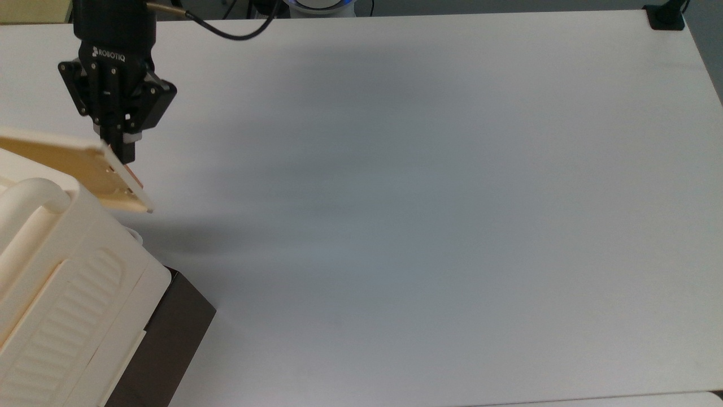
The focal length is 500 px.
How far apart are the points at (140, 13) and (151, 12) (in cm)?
1.5
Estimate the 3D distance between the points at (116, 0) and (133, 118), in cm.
11.4
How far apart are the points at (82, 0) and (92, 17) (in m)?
0.017
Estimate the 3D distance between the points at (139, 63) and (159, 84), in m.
0.026
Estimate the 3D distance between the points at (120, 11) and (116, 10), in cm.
0.3
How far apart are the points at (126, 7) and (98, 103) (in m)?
0.108
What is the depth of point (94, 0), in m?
0.459
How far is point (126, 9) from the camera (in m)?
0.469
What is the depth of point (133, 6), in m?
0.472
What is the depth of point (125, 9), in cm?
46.9
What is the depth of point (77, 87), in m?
0.529
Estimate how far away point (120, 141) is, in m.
0.534
